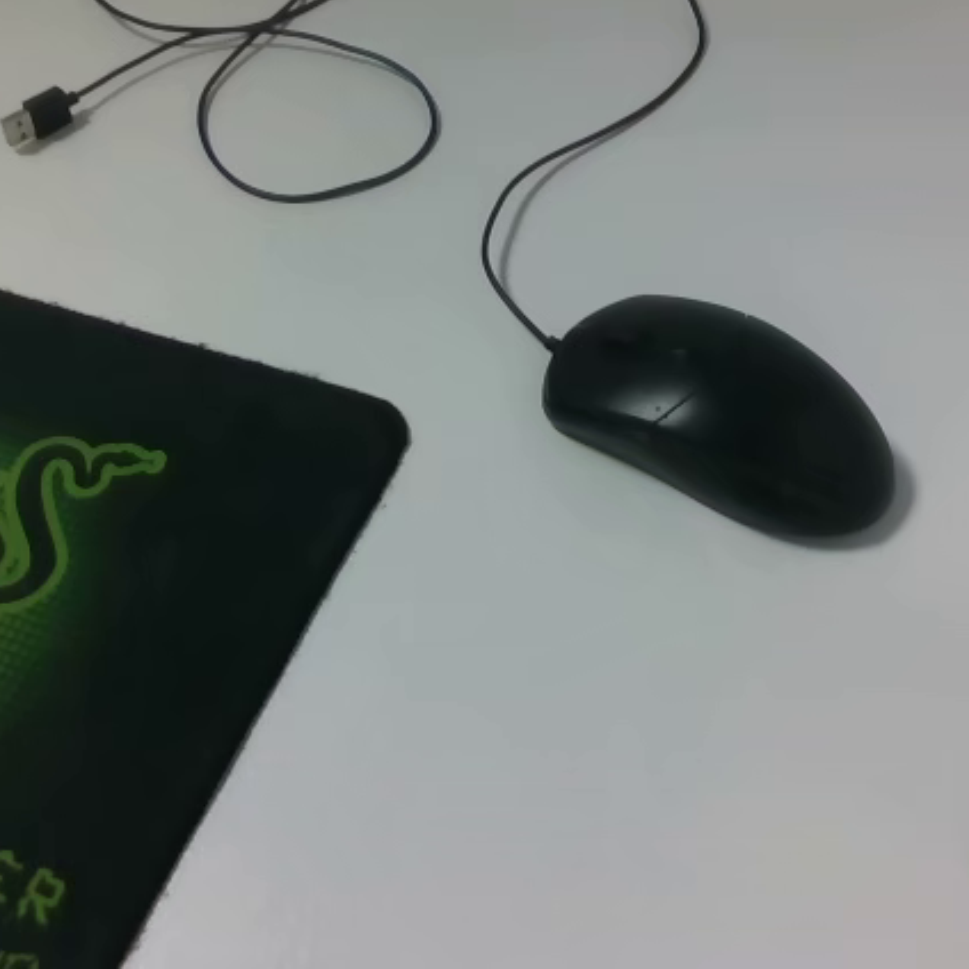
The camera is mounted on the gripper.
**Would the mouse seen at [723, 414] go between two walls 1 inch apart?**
No

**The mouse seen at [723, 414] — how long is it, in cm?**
11.2 centimeters

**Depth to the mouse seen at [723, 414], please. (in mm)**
414 millimeters

